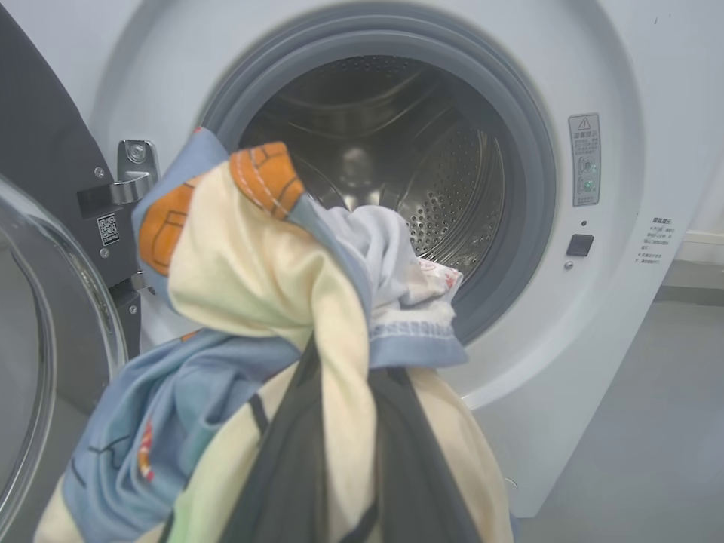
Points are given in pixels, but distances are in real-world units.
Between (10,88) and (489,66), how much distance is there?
1.000 ft

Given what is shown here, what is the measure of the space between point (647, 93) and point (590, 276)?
17.2 cm

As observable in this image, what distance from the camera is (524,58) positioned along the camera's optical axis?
276mm

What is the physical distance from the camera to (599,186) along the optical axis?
330 mm

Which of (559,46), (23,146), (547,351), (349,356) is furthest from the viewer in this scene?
(547,351)

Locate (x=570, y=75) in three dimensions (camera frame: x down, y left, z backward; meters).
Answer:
(-0.155, -0.164, -0.283)

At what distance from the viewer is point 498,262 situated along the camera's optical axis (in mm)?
379

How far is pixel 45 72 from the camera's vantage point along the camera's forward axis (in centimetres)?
19.9

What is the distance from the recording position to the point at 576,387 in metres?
0.423

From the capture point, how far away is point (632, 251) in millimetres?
344

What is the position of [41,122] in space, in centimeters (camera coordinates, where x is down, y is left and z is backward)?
(-8.6, 18.5, -20.2)

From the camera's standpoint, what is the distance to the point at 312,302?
0.271 ft

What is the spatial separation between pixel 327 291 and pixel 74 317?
18.1cm

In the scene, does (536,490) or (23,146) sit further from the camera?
(536,490)

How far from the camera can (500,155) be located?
336 millimetres

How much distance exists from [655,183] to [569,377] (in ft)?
0.726

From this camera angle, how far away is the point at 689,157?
30.3 cm

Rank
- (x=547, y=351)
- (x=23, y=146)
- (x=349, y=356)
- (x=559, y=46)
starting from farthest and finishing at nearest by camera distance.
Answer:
(x=547, y=351), (x=559, y=46), (x=23, y=146), (x=349, y=356)

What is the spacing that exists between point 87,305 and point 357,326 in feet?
0.543

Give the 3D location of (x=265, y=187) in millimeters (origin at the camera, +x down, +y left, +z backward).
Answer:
(-18, 21, -79)

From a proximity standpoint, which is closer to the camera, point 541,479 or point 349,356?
point 349,356

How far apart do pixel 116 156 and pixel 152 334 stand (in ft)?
0.555

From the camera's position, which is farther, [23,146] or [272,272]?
[23,146]
